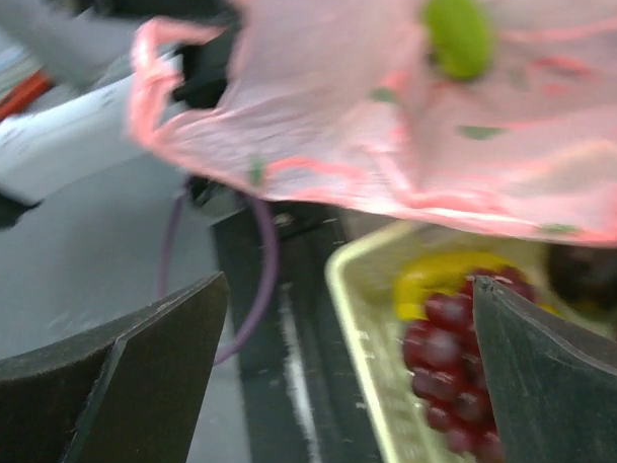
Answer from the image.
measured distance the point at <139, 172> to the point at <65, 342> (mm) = 486
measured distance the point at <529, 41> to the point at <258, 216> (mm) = 317
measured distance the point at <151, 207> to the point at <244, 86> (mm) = 248
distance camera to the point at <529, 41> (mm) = 405
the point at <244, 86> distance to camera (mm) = 317
